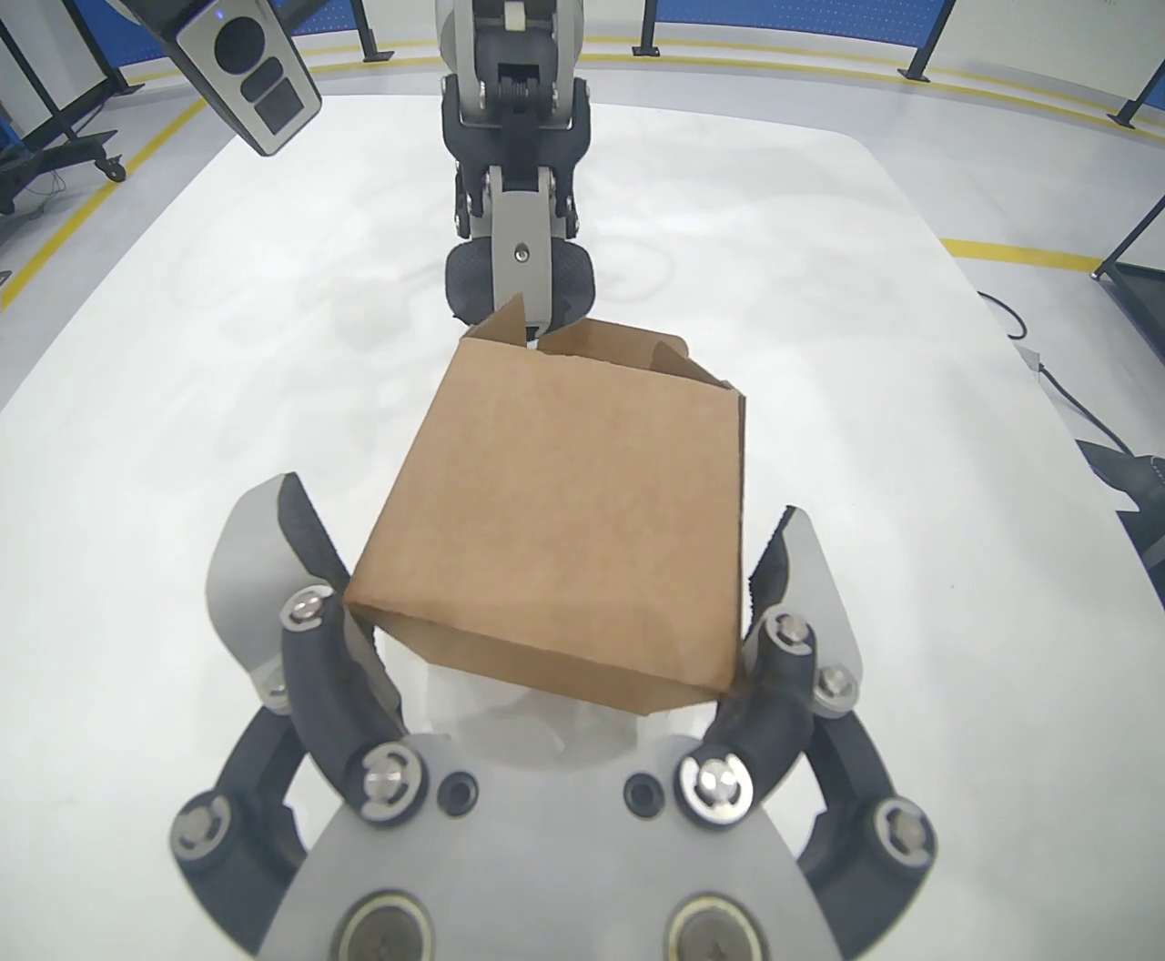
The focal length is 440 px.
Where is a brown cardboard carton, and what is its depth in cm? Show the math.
Position in the image: (556, 539)
Endpoints: (403, 463), (740, 545)
Size in pixels = √((740 - 403)² + (545 - 463)²) = 347 px
Real size ≈ 8.2 cm
Depth = focal length × real size / size in pixels = 440 × 8.2 / 347 = 10.4 cm
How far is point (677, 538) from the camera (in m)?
0.10
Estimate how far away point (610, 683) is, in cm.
10.0
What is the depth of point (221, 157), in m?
0.34
